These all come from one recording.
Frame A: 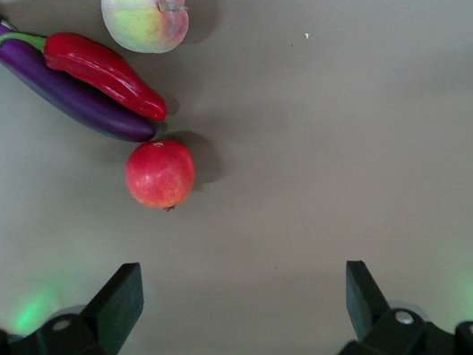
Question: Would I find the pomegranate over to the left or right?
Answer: Left.

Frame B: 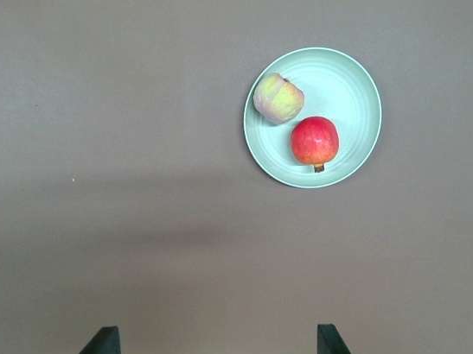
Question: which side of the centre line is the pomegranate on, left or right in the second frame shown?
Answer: Right.

